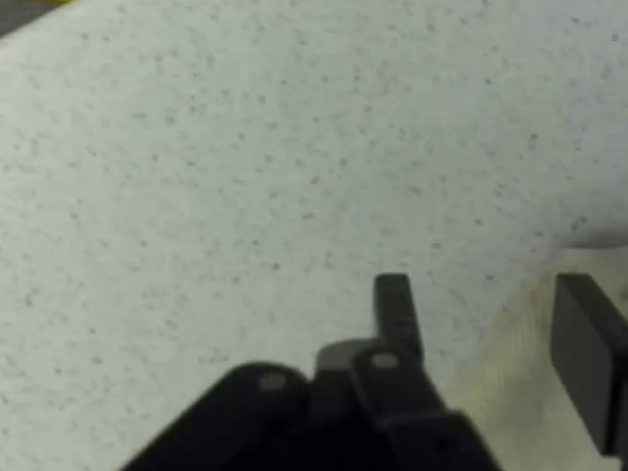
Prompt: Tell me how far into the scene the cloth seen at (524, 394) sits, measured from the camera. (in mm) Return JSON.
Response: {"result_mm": 242}

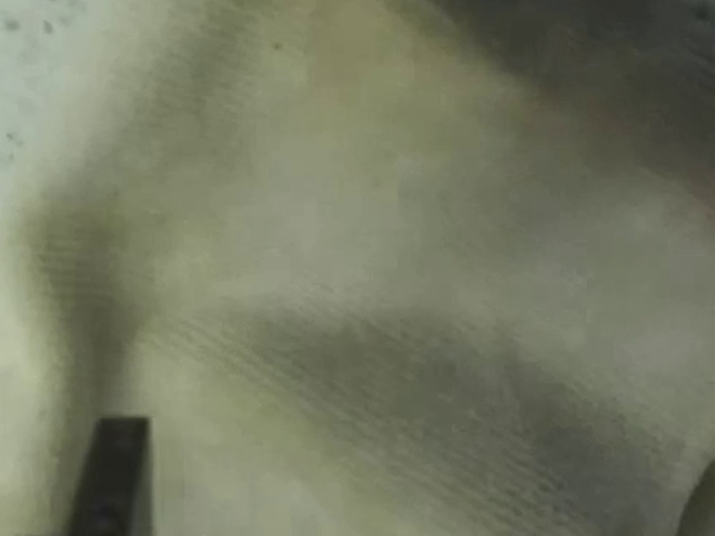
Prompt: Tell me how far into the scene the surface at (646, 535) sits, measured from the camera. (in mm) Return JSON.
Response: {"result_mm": 223}

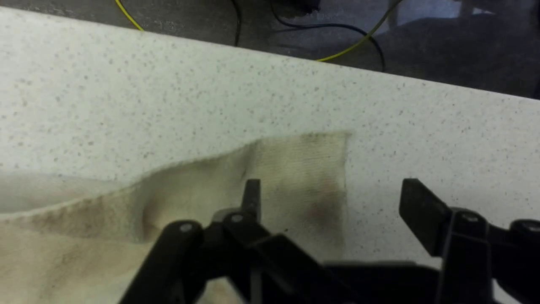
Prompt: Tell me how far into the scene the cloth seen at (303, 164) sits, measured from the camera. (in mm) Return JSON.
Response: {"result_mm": 210}

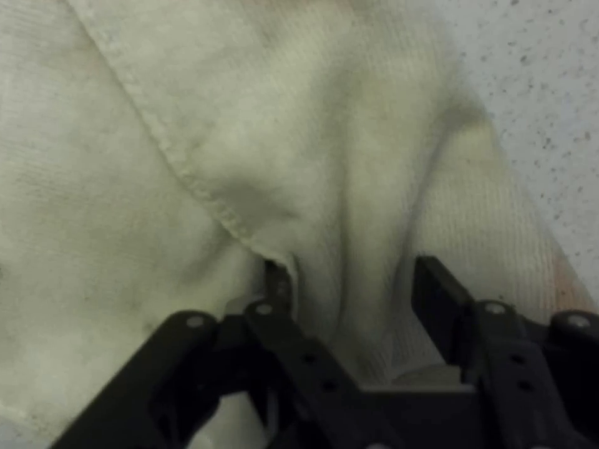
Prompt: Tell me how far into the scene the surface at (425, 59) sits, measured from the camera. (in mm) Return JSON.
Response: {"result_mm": 149}

